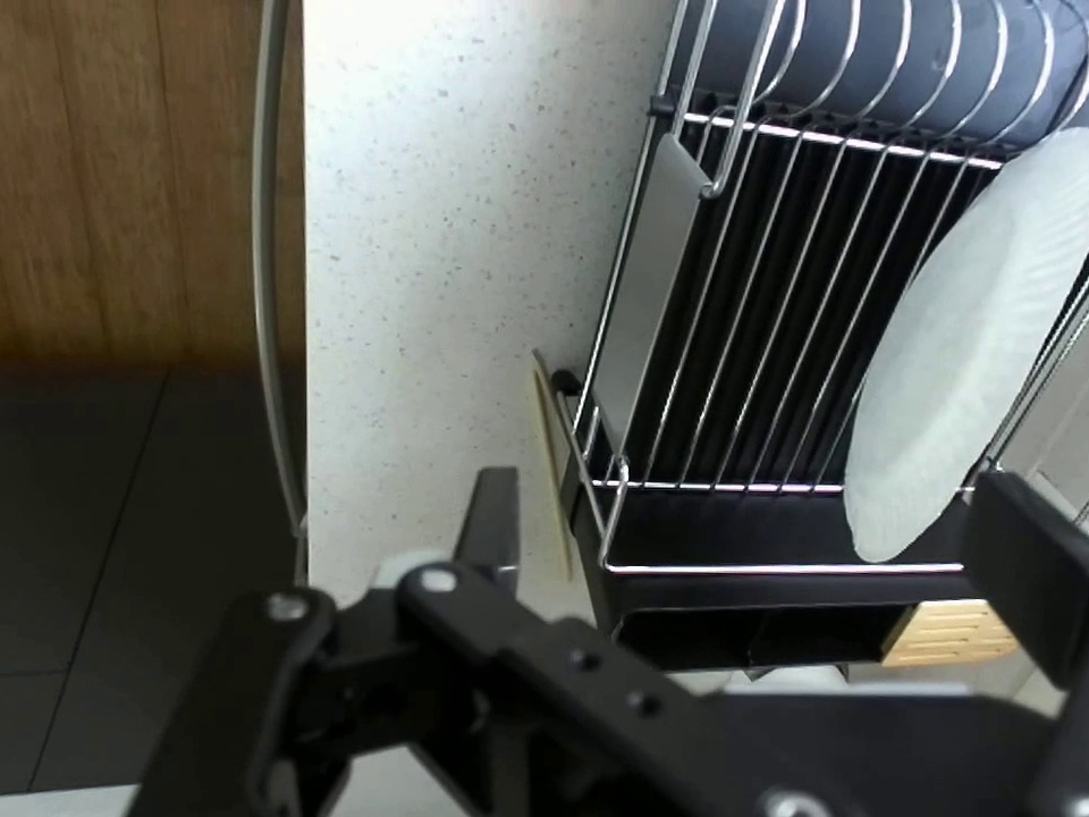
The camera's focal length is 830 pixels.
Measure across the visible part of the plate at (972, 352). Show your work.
True size ≈ 21.8 cm
Opposite edges: (856, 552), (1069, 128)
Apparent size = √((1069 − 856)² + (552 − 128)²) = 474 px
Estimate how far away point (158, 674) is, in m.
0.944
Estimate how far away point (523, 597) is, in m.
0.712
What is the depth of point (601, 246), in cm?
53.0
